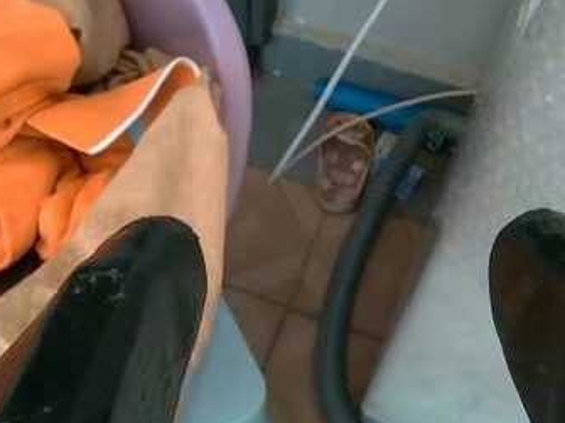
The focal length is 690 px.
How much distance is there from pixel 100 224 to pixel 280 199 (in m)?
0.719

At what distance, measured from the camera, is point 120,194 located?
0.242 m

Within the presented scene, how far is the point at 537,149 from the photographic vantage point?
29.8 centimetres

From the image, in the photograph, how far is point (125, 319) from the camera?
0.071m

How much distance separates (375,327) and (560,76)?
631mm

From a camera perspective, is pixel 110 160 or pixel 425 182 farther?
pixel 425 182

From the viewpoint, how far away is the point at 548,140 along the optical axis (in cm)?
28.9

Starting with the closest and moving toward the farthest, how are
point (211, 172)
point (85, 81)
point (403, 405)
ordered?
point (211, 172), point (85, 81), point (403, 405)

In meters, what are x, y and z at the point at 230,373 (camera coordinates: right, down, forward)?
(-0.040, 0.127, 0.540)

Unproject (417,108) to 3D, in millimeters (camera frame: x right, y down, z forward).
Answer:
(190, -144, 952)

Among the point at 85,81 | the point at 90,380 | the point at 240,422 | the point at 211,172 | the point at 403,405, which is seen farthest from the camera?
the point at 403,405

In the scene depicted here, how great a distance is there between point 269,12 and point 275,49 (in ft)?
0.189

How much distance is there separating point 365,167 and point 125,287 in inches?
34.32

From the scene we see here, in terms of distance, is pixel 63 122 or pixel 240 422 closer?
pixel 63 122

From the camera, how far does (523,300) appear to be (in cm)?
9.3

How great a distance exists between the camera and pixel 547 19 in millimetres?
272

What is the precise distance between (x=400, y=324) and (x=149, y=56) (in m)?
0.311

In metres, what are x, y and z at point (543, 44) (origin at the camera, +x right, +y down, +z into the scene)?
(0.108, -0.069, 0.277)

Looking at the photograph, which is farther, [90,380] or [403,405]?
[403,405]

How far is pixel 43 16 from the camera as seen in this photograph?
0.264m

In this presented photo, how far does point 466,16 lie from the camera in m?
0.885

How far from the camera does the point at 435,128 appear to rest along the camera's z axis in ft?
3.058

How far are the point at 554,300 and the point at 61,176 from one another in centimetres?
23.1
